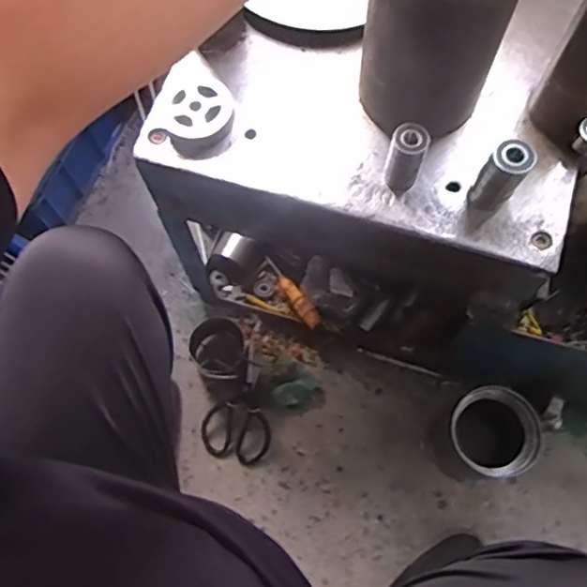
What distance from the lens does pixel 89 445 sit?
0.549 m

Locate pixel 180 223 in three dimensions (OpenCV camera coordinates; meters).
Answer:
(-0.146, -0.090, 0.762)

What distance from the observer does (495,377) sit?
90.6 centimetres

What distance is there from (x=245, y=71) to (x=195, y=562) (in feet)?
1.719

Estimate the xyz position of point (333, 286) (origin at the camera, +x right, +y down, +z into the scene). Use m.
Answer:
(0.065, -0.011, 0.956)

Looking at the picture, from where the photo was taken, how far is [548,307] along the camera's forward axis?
0.755 metres

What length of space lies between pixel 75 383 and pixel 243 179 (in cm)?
27.0

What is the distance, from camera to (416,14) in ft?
1.647

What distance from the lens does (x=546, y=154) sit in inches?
25.14

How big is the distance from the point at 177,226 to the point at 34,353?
28.4 centimetres

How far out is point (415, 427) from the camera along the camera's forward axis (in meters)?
0.975

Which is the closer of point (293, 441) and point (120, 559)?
point (120, 559)

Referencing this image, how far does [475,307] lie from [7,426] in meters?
0.507

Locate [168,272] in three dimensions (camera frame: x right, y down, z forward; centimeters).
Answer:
(-23.1, -3.9, 108.8)

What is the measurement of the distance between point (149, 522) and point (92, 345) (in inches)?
8.39

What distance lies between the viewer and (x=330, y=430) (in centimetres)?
97.7

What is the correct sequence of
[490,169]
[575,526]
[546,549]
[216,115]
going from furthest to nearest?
[575,526]
[216,115]
[490,169]
[546,549]

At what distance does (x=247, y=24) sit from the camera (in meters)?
0.695

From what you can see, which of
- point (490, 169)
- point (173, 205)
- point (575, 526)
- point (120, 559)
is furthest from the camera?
point (575, 526)

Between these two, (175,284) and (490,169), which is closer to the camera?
(490,169)

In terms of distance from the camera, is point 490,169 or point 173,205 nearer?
point 490,169

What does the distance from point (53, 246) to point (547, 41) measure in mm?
589

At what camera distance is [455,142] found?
0.648 metres
